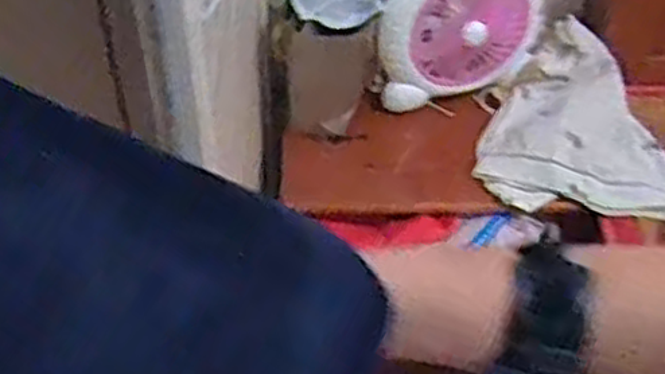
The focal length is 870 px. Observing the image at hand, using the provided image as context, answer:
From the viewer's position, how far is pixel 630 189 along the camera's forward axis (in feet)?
4.074

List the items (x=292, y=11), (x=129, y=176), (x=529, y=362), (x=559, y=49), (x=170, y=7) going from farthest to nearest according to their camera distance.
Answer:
1. (x=559, y=49)
2. (x=292, y=11)
3. (x=170, y=7)
4. (x=529, y=362)
5. (x=129, y=176)

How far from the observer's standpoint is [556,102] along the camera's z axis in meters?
1.318

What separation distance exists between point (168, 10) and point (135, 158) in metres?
0.228

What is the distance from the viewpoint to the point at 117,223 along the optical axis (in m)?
0.330

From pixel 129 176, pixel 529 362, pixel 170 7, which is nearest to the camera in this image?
pixel 129 176

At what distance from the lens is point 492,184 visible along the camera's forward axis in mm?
1260

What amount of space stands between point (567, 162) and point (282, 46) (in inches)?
17.13

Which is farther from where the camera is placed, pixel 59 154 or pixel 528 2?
pixel 528 2

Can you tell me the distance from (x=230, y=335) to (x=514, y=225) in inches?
37.26

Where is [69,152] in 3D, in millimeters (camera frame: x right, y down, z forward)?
(-102, -13, 330)

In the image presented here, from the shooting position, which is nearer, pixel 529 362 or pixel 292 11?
pixel 529 362

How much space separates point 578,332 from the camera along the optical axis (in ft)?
1.355

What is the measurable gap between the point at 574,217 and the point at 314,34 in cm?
44.2

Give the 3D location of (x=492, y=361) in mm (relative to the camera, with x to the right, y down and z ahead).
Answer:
(71, 79, 404)

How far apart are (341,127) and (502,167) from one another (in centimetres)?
24.3

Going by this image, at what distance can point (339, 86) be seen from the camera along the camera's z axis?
1.299m

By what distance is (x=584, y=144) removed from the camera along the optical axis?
1.283 metres

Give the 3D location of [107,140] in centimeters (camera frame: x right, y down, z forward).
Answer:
(-8.7, -1.8, 33.3)

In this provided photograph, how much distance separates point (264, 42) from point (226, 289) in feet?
3.181

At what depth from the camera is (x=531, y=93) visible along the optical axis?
1.335m

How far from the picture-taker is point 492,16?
1.330 m

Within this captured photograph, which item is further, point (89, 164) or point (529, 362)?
point (529, 362)
